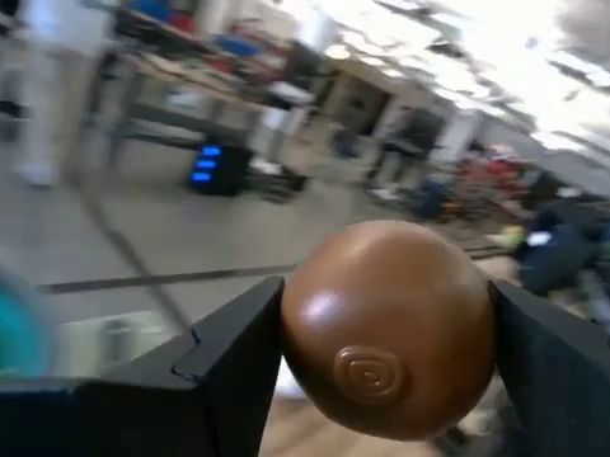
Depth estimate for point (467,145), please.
542 centimeters.

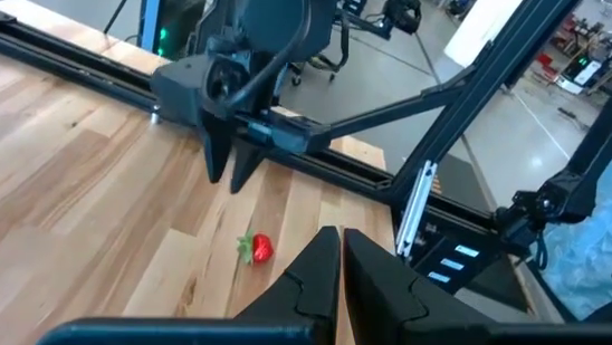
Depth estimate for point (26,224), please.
36 centimeters.

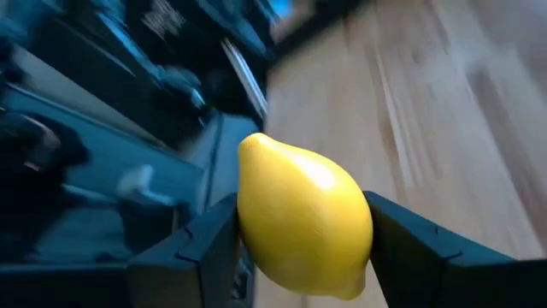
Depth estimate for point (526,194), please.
22 centimeters.

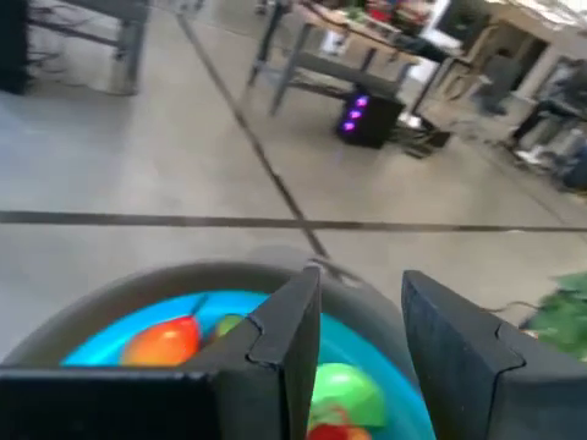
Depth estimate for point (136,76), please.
285 centimeters.

